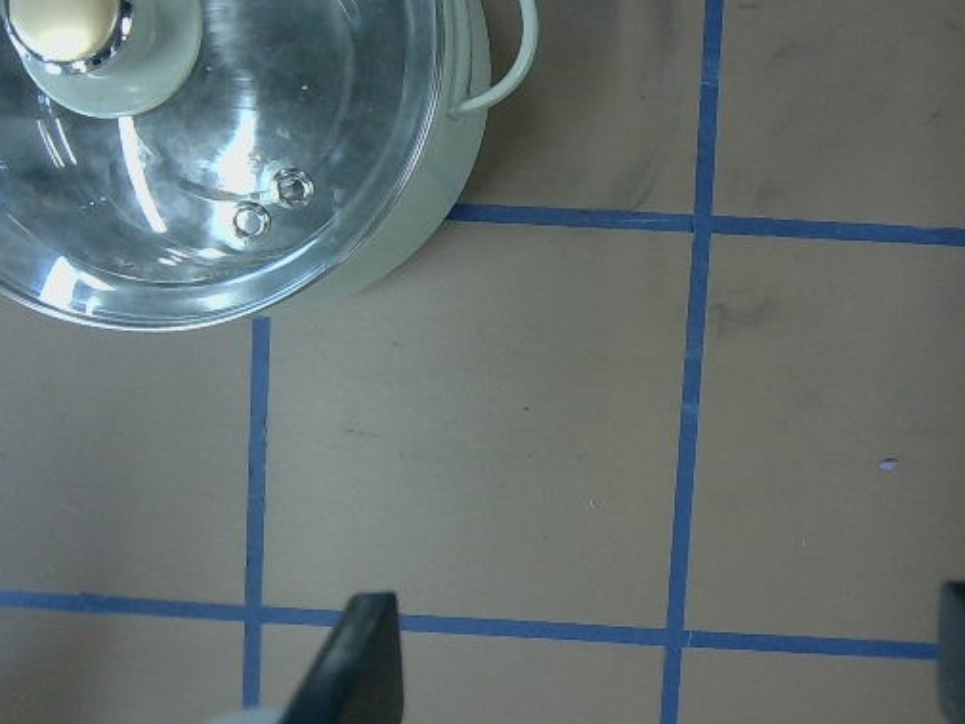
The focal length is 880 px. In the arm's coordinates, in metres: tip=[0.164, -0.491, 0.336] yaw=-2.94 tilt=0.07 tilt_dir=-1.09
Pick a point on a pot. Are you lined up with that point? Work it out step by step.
Pot: at (237, 92)
Spot straight below the gripper: (632, 367)
Offset right in the picture ≈ -0.166 m
Offset up in the picture ≈ 0.134 m
Picture right, in the arm's axes = (cos(yaw), sin(yaw)) = (cos(-2.94), sin(-2.94)) = (-0.980, -0.200)
Picture up, in the arm's axes = (-sin(yaw), cos(yaw)) = (0.200, -0.980)
Move = offset right × picture right + offset up × picture up = -0.166 × (-0.980, -0.200) + 0.134 × (0.200, -0.980) = (0.189, -0.098) m
Goal = tip + move = (0.164, -0.491) + (0.189, -0.098) = (0.353, -0.589) m
Length of the move = √(0.189² + (-0.098)²) = 0.213 m
Lined up (within 0.02 m)? 0.213 ≥ 0.02, so no
